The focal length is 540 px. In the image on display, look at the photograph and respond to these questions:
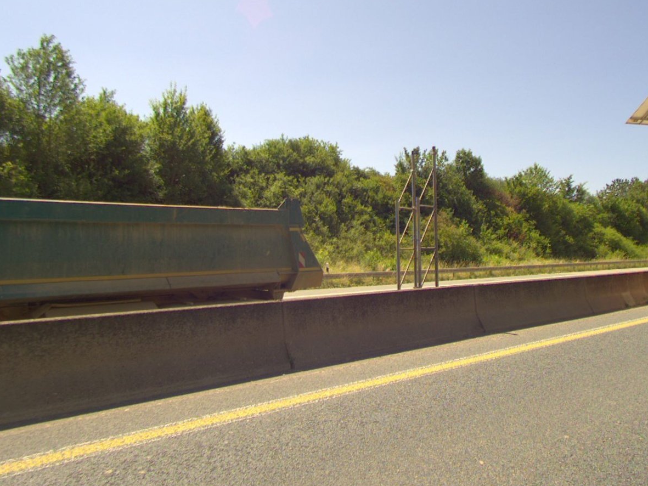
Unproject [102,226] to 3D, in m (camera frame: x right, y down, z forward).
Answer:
(-3.18, -0.22, 7.89)

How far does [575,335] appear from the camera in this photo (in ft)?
28.4

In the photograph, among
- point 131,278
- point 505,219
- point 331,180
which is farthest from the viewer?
point 505,219

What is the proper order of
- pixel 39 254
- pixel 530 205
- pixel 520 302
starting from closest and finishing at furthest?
pixel 39 254
pixel 520 302
pixel 530 205

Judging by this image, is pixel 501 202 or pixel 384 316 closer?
pixel 384 316

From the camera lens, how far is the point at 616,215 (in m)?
71.4

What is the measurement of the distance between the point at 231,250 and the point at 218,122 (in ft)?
103

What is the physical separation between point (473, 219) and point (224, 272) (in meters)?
46.3

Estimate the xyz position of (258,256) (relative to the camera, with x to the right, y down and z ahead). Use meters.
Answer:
(-1.14, 0.23, 9.61)

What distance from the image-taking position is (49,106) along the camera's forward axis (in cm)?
2810

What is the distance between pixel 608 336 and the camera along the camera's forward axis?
28.0ft

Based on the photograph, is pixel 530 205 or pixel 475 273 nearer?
pixel 475 273

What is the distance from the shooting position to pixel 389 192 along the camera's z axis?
1834 inches

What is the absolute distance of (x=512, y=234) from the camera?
5370cm

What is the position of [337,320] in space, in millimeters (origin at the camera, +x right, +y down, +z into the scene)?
(187, 969, 7150)

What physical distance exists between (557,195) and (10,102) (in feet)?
181

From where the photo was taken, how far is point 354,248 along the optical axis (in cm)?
3911

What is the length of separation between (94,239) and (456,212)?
4826 cm

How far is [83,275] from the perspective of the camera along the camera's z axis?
7.76 m

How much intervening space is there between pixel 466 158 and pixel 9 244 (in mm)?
53397

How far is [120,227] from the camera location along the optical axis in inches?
318

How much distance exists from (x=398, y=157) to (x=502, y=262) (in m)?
14.9

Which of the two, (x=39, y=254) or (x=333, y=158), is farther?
(x=333, y=158)
